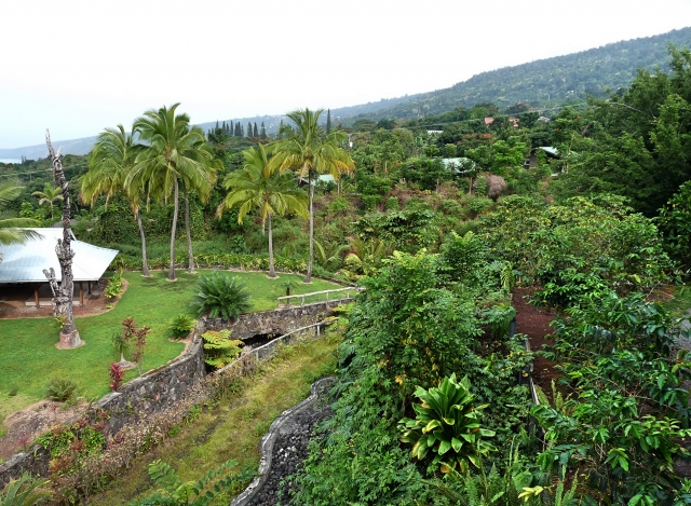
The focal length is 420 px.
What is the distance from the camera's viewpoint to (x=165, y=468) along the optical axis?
5.57 metres

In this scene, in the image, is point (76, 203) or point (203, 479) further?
point (76, 203)

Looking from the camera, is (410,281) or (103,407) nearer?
(410,281)

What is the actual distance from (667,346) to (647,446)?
143 cm

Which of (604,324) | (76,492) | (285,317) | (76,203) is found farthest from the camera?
(76,203)

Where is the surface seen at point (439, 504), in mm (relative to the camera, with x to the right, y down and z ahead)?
(1085, 2888, 4816)

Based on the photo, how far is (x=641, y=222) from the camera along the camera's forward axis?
811 cm

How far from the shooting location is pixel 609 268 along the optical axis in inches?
269

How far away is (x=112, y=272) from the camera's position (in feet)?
55.6

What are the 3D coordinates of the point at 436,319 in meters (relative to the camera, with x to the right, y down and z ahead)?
(1.47, 1.08, 6.78)

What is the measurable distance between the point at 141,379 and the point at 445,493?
25.3ft

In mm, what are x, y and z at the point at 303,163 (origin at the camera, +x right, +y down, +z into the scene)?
(-1511, -3257, 15250)

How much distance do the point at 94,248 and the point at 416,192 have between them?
2090 cm

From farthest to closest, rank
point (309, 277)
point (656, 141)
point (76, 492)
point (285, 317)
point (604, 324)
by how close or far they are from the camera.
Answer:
point (309, 277), point (285, 317), point (656, 141), point (76, 492), point (604, 324)

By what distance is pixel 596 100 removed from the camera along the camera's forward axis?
13.9 m

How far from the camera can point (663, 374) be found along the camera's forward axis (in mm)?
3455

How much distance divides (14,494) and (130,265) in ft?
44.0

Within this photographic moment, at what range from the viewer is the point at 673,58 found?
1313 cm

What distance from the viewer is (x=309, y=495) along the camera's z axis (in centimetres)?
653

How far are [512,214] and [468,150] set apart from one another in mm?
24909

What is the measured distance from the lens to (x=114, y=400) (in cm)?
905

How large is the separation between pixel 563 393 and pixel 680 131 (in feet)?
30.2

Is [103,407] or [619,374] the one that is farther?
[103,407]
